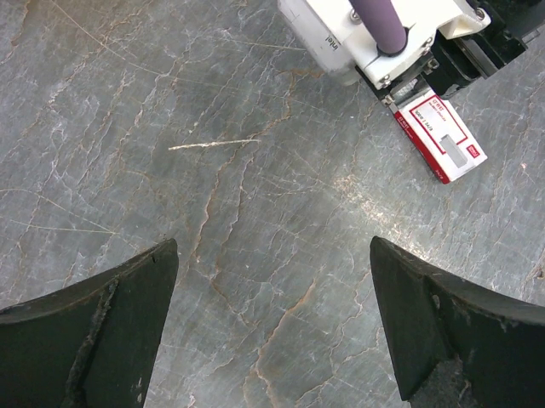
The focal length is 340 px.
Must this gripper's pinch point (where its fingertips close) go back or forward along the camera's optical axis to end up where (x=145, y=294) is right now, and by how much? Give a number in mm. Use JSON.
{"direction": "back", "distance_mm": 37}

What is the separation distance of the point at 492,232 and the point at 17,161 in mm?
372

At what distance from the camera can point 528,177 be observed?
0.895ft

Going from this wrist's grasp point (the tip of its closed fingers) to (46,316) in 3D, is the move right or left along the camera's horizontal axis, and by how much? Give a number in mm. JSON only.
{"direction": "left", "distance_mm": 45}

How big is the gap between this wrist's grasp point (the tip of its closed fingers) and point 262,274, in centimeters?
10.9

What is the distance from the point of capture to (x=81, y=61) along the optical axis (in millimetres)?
253

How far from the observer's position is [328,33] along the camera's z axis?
0.376ft

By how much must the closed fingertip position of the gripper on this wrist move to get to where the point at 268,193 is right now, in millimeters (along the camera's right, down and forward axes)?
(-5, -28, 108)

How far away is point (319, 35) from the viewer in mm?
117

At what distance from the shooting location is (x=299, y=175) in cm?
25.9

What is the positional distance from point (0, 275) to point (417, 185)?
32.1 cm

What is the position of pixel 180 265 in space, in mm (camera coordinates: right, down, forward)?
(-73, 46, 249)

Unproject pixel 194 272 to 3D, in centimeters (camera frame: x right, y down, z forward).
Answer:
(-6.2, 5.1, 24.9)

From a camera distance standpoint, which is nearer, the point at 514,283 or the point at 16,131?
the point at 16,131

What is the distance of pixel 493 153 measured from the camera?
0.272 metres

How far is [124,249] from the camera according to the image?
247mm

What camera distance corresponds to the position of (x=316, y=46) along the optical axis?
11.9 cm

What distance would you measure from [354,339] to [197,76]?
23.7cm

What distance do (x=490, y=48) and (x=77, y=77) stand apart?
269 mm

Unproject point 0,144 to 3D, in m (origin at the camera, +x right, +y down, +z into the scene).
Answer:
(-0.206, -0.045, 0.245)

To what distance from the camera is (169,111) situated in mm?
255

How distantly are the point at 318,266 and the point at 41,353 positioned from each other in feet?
0.681

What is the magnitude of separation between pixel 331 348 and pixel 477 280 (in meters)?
0.128
